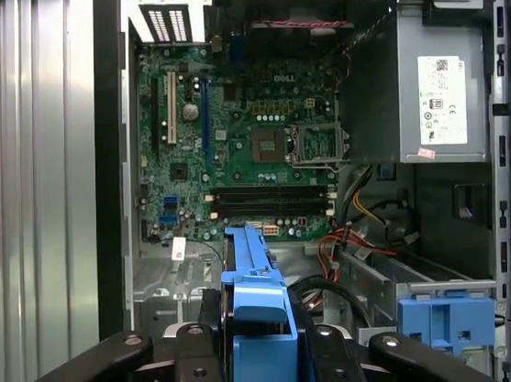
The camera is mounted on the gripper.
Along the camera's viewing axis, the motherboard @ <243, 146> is 45.2 cm out.
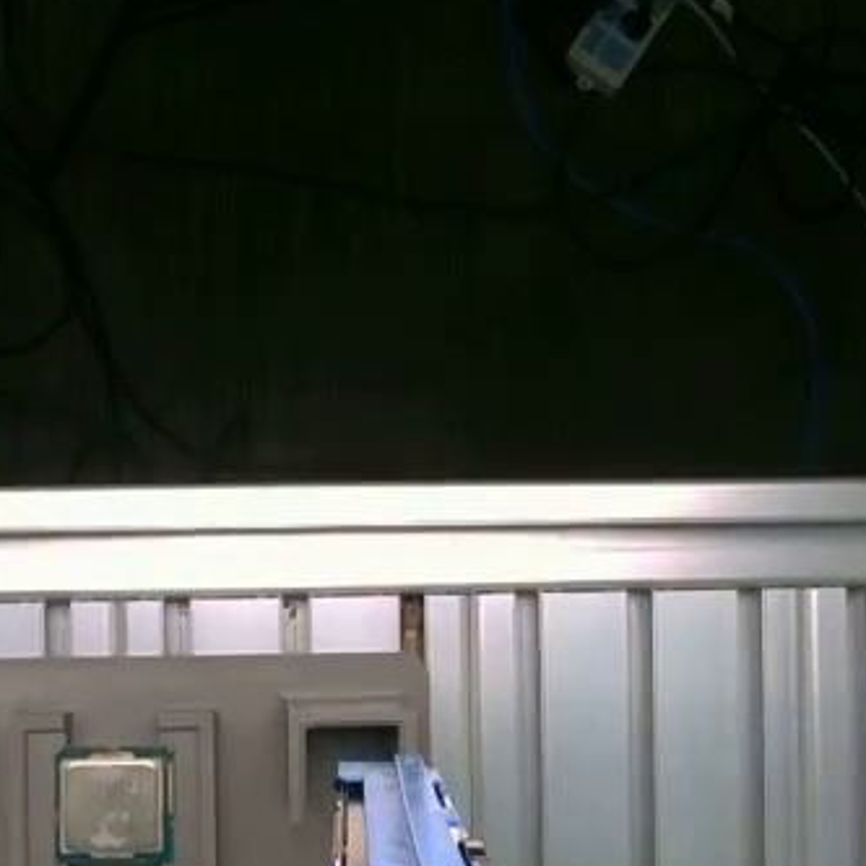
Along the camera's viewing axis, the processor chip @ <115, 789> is 32.5 cm out.
